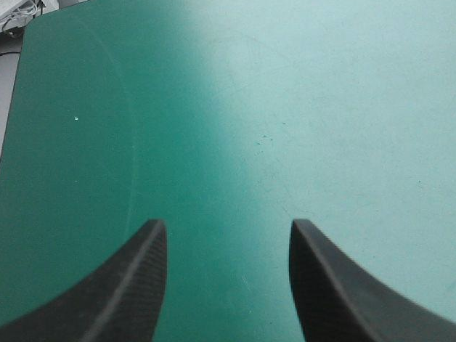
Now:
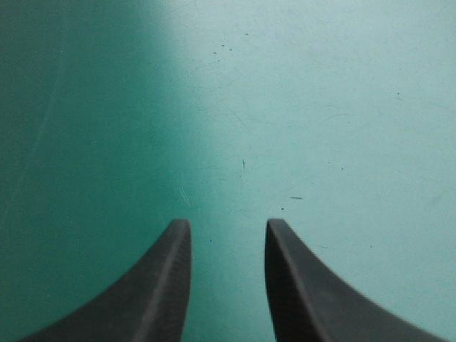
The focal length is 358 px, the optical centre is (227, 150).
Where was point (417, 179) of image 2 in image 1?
[438, 266]
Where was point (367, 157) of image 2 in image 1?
[394, 245]
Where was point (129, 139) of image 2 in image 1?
[197, 230]
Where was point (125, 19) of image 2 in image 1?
[181, 114]
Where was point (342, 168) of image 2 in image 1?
[373, 256]
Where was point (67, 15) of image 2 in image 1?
[134, 112]
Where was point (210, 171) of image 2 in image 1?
[264, 259]
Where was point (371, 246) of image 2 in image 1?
hidden
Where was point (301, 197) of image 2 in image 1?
hidden
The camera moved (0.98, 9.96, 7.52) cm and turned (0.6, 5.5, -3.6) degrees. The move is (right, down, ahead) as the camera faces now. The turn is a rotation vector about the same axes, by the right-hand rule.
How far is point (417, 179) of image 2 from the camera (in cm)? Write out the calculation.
Same point in image 1: (438, 266)
Lens distortion: small
Without the rotation = (438, 266) rotated by (-0.6, -5.5, 3.6) degrees = (387, 276)
Shift in y = 276 - 179 = 97 px
Pixels from centre = 276 - 150 = 126 px
Depth = (focal length * move down - pixels from centre * move ahead) / shift = (358 * 9.96 - 126 * 7.52) / 97 = (3565.68 - 947.52) / 97 = 2618.16 / 97 = 27.0 cm
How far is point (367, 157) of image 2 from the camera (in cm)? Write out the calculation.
Same point in image 1: (394, 245)
Lens distortion: small
Without the rotation = (394, 245) rotated by (-0.6, -5.5, 3.6) degrees = (348, 254)
Shift in y = 254 - 157 = 97 px
Pixels from centre = 254 - 150 = 104 px
Depth = (focal length * move down - pixels from centre * move ahead) / shift = (358 * 9.96 - 104 * 7.52) / 97 = (3565.68 - 782.08) / 97 = 2783.6 / 97 = 28.7 cm
